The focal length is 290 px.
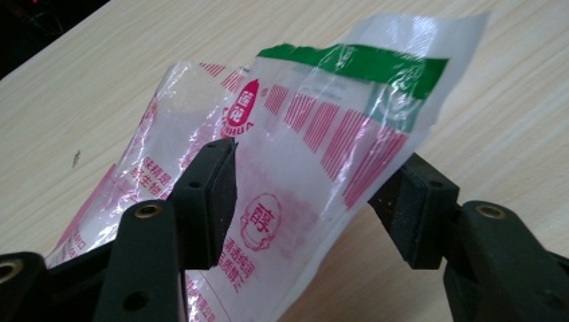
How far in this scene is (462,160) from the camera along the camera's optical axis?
5.36 inches

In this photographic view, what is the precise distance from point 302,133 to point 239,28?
0.569ft

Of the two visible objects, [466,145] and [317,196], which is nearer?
[317,196]

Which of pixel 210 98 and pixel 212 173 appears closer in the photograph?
pixel 212 173

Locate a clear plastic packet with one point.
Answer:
[295, 167]

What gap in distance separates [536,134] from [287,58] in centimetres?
11.7

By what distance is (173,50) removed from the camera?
0.835 feet

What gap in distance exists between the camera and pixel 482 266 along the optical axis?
5.5cm

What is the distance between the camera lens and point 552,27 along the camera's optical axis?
15.0cm

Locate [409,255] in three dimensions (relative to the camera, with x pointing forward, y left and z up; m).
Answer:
(0.077, -0.033, -0.025)

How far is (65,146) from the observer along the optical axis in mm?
245

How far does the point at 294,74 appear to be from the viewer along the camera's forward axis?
11.1cm

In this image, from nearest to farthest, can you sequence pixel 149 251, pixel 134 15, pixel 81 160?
pixel 149 251
pixel 81 160
pixel 134 15

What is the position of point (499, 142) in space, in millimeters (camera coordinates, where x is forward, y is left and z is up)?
(134, -100, 9)

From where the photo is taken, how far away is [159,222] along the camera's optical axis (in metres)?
0.063

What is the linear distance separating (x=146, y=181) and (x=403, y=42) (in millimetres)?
109

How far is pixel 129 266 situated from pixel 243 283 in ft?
0.189

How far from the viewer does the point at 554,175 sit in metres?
0.121
